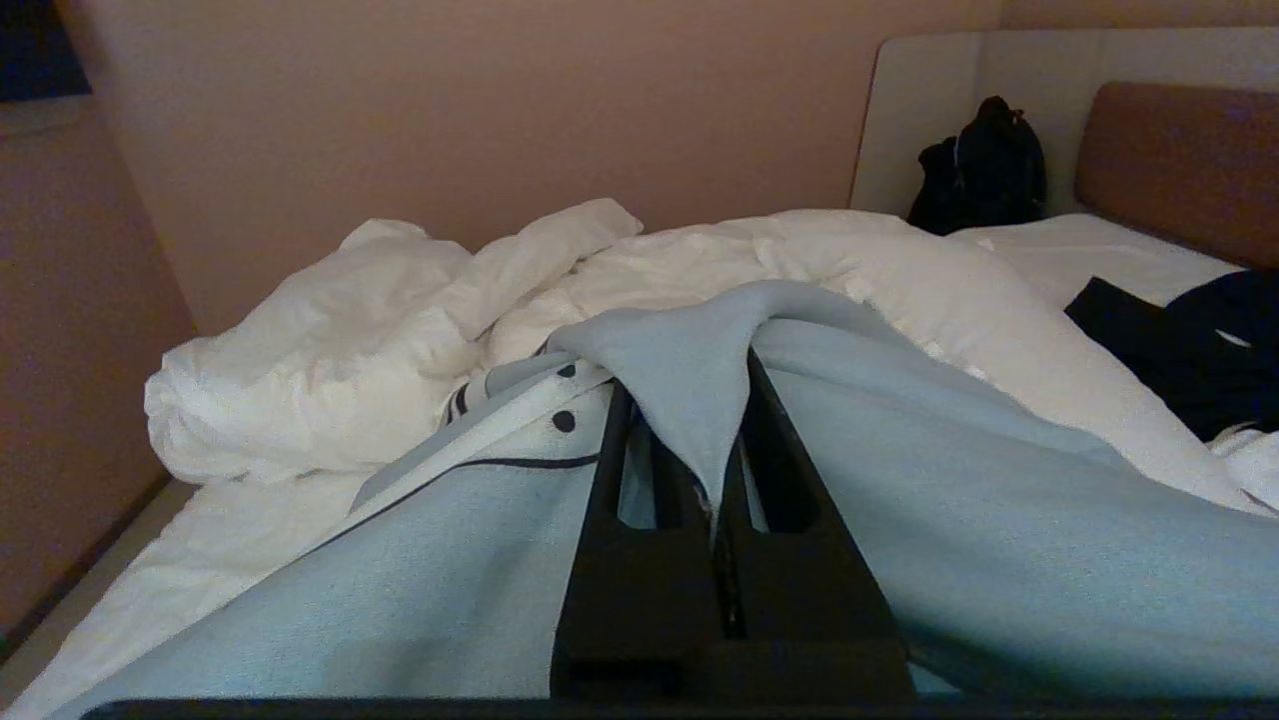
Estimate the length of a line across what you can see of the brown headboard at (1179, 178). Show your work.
Actual span ≈ 32.7 cm
Edge pixels: (1175, 241), (1186, 87)
Span in the image = sqrt((1186 - 1175)^2 + (241 - 87)^2) = 154 px
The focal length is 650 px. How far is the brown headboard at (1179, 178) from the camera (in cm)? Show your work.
Depth = focal length * actual span / span in the image = 650 * 32.7 / 154 = 138.0 cm
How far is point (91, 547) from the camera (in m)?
1.71
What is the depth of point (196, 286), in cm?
216.3
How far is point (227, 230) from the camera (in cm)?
208.6
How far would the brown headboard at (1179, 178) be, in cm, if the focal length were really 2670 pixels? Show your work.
Depth = focal length * actual span / span in the image = 2670 * 32.7 / 154 = 566.9 cm
